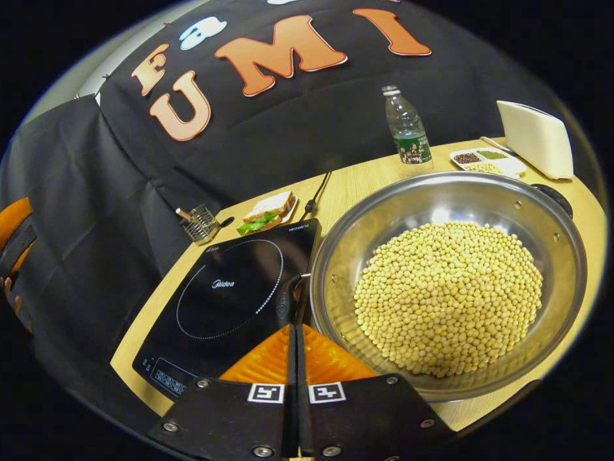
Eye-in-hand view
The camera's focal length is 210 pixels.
The nearer to the camera, of the small metal rack located at (199, 222) and the black induction cooktop located at (234, 290), is the black induction cooktop.
The distance between the lens and the plate located at (290, 209) is 18.6 in.
The nearer to the camera, of the point at (154, 102) and the steel pot located at (331, 257), is the steel pot located at (331, 257).
The point at (190, 360) lies at roughly 6.5 in from the camera.
The plate located at (290, 209) lies at a distance from the steel pot located at (331, 257) of about 11.1 in.
Between the point at (180, 352) and the point at (349, 389), the one lying at greater depth is the point at (180, 352).
Out of the point at (397, 173) and the point at (272, 152), closest to the camera is the point at (397, 173).
